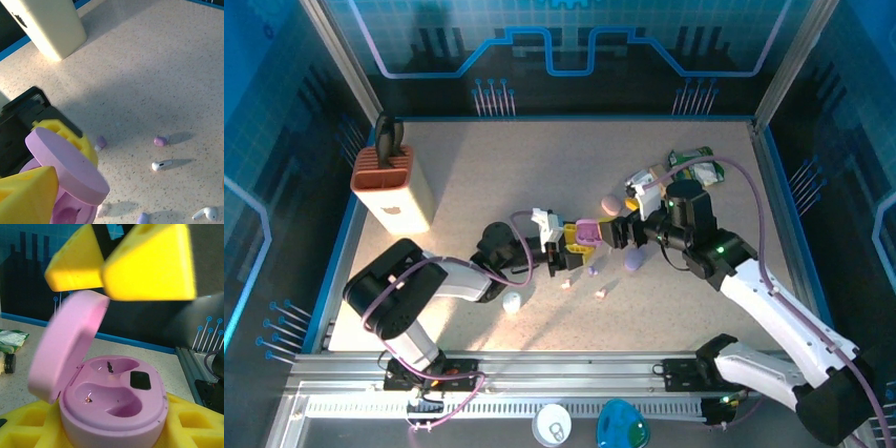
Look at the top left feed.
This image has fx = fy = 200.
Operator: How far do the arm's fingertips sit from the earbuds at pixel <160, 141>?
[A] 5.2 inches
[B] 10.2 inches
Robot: [B]
